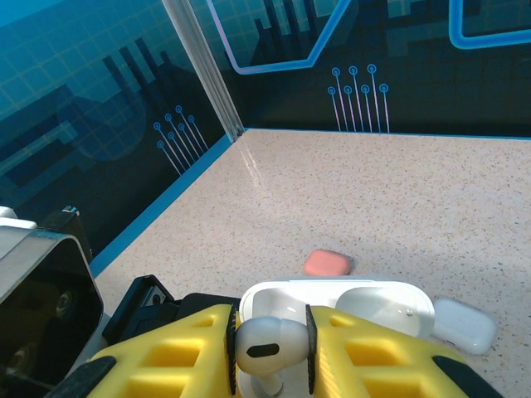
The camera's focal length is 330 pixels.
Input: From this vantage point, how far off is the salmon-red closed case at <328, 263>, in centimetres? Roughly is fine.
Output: around 44 cm
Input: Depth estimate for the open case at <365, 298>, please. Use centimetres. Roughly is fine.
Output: around 10 cm
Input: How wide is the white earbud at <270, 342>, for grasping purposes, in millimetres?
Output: around 17 mm
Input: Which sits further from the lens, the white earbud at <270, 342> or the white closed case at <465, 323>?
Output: the white closed case
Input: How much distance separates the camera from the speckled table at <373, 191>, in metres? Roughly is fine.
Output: around 0.54 m
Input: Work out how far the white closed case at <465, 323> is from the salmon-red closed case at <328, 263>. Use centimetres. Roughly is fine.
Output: around 17 cm
